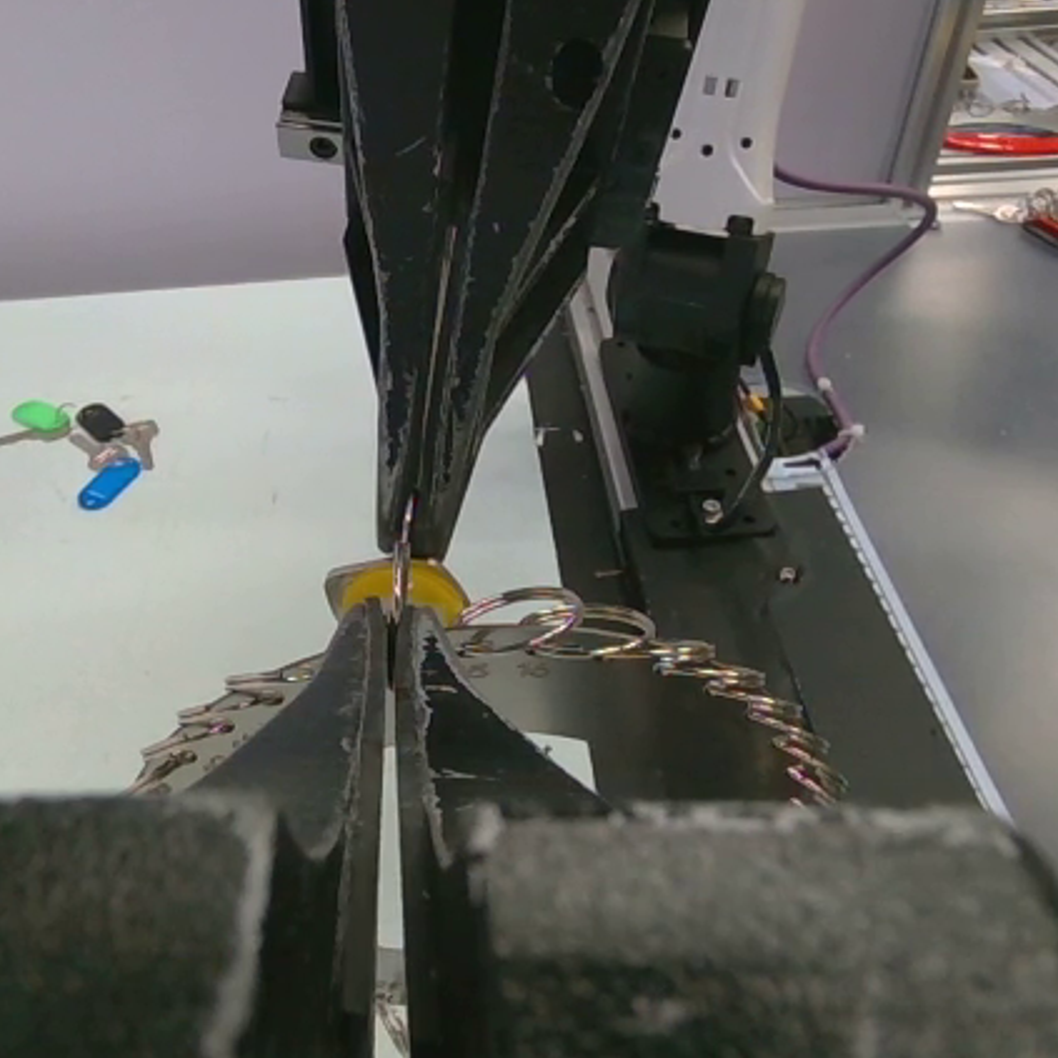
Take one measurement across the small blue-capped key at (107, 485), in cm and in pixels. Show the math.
True size: about 4.4 cm
Edges: (84, 509), (132, 461)
Size in pixels = sqrt((132 - 84)^2 + (509 - 461)^2) = 68 px
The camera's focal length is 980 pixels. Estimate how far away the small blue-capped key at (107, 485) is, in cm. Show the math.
Distance = focal length * true size / size in pixels = 980 * 4.4 / 68 = 63.4 cm
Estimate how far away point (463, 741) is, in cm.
9.2
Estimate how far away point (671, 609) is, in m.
0.506
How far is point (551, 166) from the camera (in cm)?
14.8
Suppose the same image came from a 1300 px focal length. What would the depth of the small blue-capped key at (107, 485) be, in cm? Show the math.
Distance = focal length * true size / size in pixels = 1300 * 4.4 / 68 = 84.1 cm
